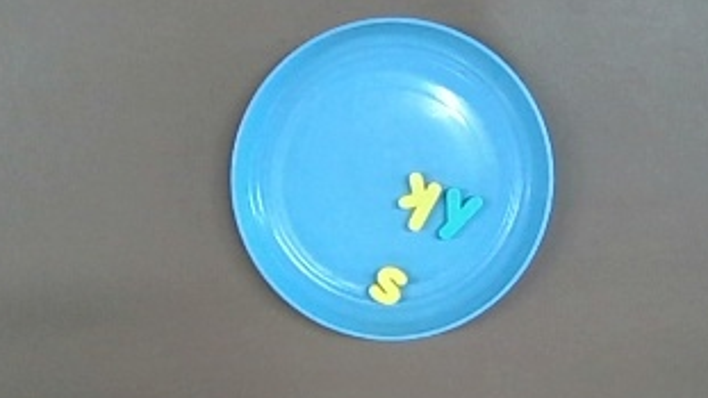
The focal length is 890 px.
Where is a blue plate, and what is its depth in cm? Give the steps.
Location: (338, 153)
Edge pixels: (231, 179), (554, 179)
Apparent size = 554 - 231 = 323 px
True size ≈ 19.9 cm
Depth = focal length * true size / apparent size = 890 * 19.9 / 323 = 54.8 cm
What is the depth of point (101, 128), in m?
0.56
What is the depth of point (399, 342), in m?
0.58
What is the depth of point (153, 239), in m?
0.57
